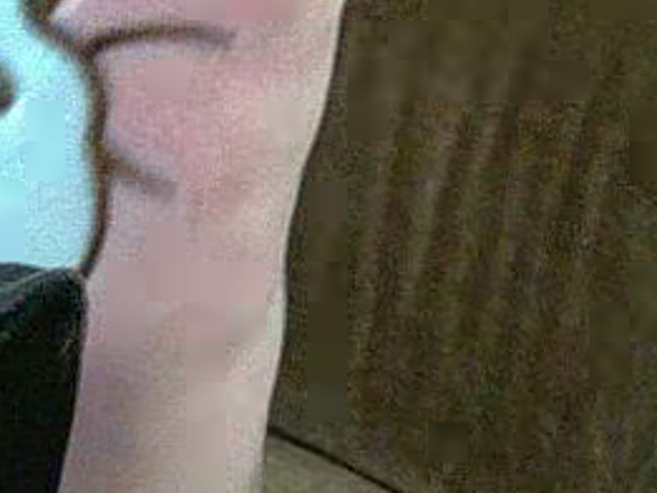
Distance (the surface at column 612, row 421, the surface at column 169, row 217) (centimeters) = 37.8
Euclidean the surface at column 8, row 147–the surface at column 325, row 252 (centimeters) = 45.8
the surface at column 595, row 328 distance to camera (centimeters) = 51.5
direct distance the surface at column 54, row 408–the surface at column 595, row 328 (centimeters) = 45.0
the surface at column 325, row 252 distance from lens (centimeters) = 62.2
